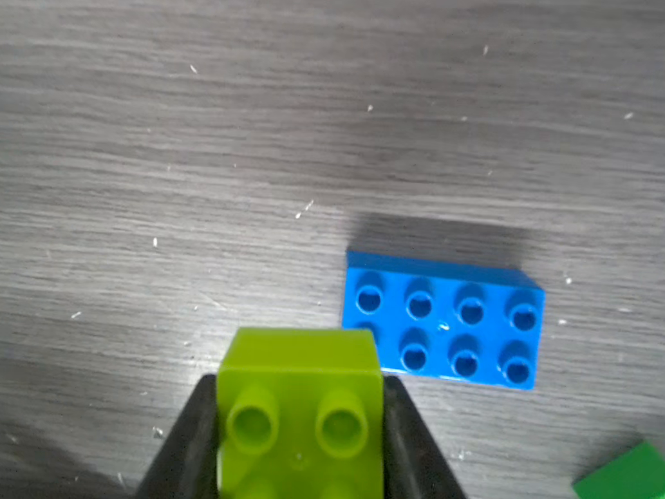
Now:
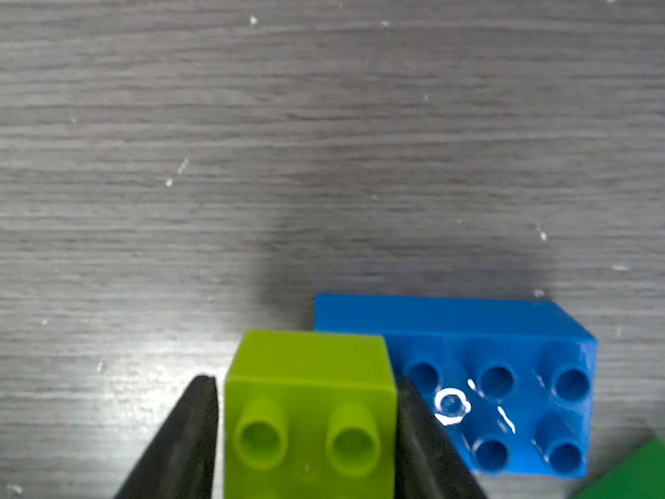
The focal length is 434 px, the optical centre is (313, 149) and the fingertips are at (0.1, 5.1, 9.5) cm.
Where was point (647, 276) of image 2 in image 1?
[644, 318]
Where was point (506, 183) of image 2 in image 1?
[543, 239]
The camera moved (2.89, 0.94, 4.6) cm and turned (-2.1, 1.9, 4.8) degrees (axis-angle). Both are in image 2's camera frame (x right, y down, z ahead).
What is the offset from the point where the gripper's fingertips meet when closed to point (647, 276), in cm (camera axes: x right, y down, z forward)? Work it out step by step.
Same point in image 1: (644, 318)
Lens distortion: small, but non-square pixels can throw off triangulation
Depth ≈ 11.2 cm
Right of the camera ≈ 8.7 cm
Down from the camera ≈ 3.1 cm
Offset = (right, down, depth) - fingertips = (8.7, 3.1, 11.2) - (0.1, 5.1, 9.5) = (8.6, -2.0, 1.7) cm
If I closed now, would that point be between the fingertips? no
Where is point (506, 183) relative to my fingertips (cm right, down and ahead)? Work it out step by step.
Same point in image 1: (543, 239)
Lens distortion: small
Without the rotation = (543, 239) rotated by (2.1, -1.9, -4.8) degrees = (529, 203)
Disparity in x = 529 - 506 = 23 px
Pixels from centre = 529 - 313 = 216 px
Depth = (focal length · move right - pixels from centre · move ahead) / disparity = (434 · 2.89 - 216 · 4.6) / 23 = (1254.26 - 993.6) / 23 = 260.66 / 23 = 11.3 cm
Right of the camera = (x - centre x) · depth / focal length = (506 - 313) · 11.3 / 434 = 5.0 cm
Down from the camera = (y - centre y) · depth / focal length = (183 - 149) · 11.3 / 434 = 0.9 cm
Offset = (right, down, depth) - fingertips = (5.0, 0.9, 11.3) - (0.1, 5.1, 9.5) = (4.9, -4.2, 1.8) cm
If I closed now, would that point be between the fingertips? no
